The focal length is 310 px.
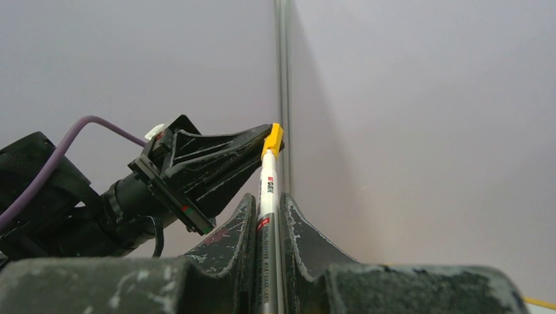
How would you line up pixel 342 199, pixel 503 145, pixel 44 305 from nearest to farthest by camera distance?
pixel 44 305, pixel 503 145, pixel 342 199

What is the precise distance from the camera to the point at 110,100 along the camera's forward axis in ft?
2.12

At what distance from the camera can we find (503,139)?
62.6 cm

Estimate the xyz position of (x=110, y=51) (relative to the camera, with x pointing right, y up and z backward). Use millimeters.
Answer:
(-351, 222, -647)

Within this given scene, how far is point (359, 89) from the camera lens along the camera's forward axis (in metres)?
0.83

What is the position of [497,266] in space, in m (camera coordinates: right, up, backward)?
(0.473, -0.235, -0.658)

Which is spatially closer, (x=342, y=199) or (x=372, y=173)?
(x=372, y=173)

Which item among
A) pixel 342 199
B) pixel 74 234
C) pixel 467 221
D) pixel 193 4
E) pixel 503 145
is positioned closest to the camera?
pixel 74 234

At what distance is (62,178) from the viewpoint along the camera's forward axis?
0.25m

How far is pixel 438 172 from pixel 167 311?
2.583ft

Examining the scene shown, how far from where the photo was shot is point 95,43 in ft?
2.05

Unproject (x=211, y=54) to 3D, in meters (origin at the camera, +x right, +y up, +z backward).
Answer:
(-0.175, 0.273, -0.820)

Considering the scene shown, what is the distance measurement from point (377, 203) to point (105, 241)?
0.71m

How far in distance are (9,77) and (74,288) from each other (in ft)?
2.28

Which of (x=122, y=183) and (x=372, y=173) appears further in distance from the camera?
(x=372, y=173)

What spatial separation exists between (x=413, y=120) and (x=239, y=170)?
2.054 feet

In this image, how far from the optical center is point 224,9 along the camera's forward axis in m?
0.85

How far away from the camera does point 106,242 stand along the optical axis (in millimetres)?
263

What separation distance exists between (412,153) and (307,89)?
367 millimetres

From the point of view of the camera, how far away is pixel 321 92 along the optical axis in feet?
3.01

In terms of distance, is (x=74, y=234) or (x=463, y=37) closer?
(x=74, y=234)

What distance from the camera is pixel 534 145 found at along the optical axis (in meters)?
0.59

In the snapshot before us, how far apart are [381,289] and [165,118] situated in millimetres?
760
